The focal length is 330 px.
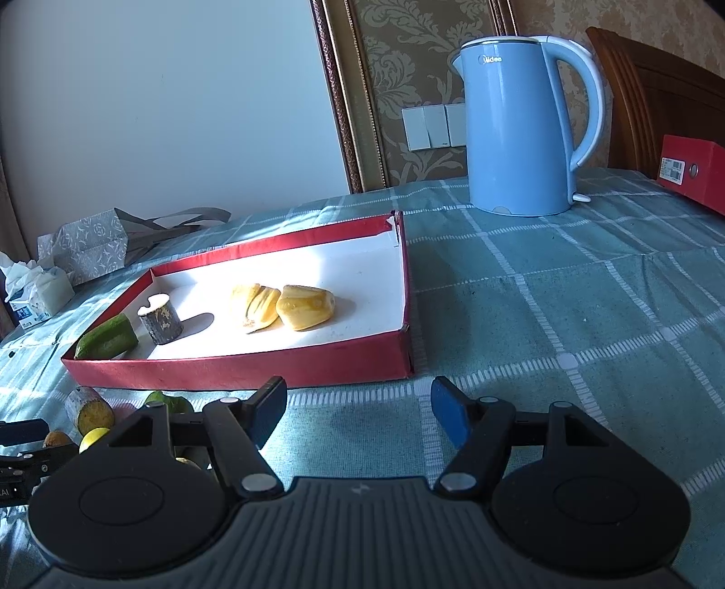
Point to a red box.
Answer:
(693, 172)

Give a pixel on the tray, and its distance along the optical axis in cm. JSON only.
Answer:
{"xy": [249, 372], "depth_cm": 19.1}

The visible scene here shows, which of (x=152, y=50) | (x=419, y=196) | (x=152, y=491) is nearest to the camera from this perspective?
(x=152, y=491)

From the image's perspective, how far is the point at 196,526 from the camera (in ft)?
0.134

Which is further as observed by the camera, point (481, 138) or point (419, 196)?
point (419, 196)

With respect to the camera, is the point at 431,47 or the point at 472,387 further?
the point at 431,47

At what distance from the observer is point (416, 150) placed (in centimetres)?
62.9

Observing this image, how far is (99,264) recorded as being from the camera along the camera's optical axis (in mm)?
510

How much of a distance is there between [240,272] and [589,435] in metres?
0.351

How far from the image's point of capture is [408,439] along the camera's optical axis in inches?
6.11

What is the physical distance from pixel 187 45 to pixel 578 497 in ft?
3.050

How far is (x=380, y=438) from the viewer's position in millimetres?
159

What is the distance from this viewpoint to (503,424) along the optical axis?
3.01 inches

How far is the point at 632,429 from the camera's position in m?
0.120

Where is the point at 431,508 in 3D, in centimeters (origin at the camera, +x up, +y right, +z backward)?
(-3.5, 1.2, -4.9)

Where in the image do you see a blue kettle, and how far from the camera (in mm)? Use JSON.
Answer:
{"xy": [521, 127], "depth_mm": 333}

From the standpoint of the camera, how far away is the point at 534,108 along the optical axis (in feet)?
1.034

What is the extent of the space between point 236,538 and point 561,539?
0.167 feet

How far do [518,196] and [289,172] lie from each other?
49.9cm

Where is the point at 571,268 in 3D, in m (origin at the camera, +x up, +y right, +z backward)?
(0.028, 0.183, -0.252)
